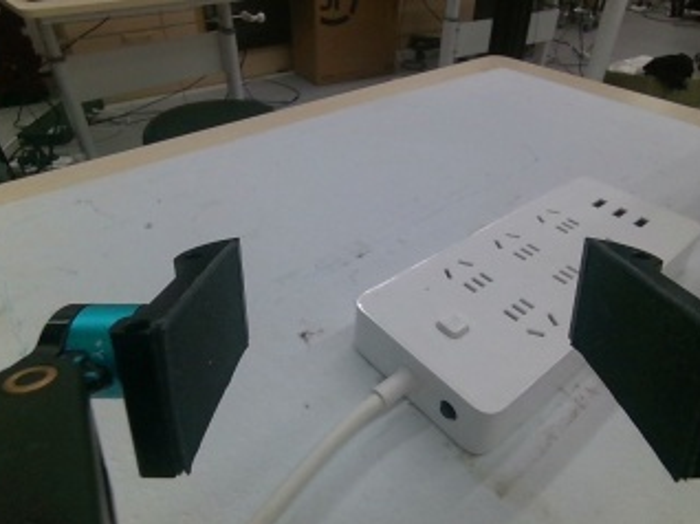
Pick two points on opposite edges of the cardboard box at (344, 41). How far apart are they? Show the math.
True size ≈ 56.9 cm
Opposite edges: (293, 41), (395, 41)
Size in the image = 395 - 293 = 102 px
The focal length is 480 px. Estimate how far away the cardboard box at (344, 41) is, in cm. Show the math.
Depth = focal length * true size / size in the image = 480 * 56.9 / 102 = 267.8 cm
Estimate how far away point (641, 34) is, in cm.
329.2
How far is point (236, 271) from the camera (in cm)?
10.1
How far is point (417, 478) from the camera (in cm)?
19.2
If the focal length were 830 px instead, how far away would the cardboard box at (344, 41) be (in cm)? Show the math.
Depth = focal length * true size / size in the image = 830 * 56.9 / 102 = 463.0 cm
